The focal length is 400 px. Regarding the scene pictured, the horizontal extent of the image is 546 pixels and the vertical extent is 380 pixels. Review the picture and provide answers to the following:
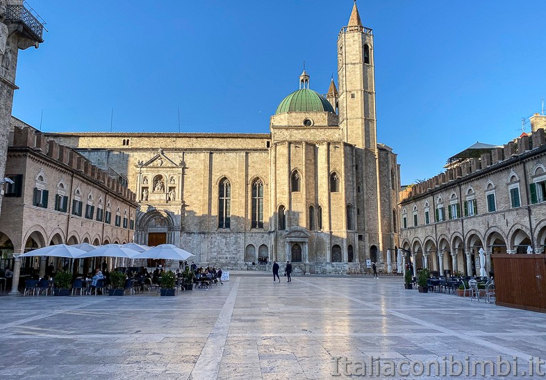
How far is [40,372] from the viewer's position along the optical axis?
19.4 feet

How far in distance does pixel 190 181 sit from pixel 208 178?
94.8 inches

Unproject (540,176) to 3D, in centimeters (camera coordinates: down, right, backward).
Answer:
(-66, 1333, -2018)

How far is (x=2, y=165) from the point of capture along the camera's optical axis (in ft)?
59.0

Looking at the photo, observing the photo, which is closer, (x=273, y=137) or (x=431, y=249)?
(x=431, y=249)

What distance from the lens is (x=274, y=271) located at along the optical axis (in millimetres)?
29219

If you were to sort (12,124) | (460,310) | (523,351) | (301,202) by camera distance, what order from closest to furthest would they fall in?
(523,351) → (460,310) → (12,124) → (301,202)

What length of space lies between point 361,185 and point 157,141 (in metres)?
26.8

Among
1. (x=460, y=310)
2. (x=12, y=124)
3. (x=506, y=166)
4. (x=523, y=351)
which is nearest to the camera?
(x=523, y=351)

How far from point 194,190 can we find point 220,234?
6.63 m

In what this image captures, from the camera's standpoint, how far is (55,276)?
18.8m

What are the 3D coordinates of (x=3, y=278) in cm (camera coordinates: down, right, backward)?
(432, -1309, -1966)

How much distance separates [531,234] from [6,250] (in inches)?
1249

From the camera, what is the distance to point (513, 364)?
6.42 m

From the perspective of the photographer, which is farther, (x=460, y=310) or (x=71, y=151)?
(x=71, y=151)

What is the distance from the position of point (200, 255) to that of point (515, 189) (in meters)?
36.3

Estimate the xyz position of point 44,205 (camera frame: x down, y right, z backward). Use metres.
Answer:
(0.80, -11.38, -20.17)

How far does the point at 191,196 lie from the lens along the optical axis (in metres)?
51.3

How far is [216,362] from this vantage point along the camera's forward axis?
21.2 feet

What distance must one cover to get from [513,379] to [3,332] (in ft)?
32.2

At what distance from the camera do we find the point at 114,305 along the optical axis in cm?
1447

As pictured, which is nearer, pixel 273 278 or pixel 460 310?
pixel 460 310

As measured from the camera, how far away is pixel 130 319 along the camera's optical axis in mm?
10837
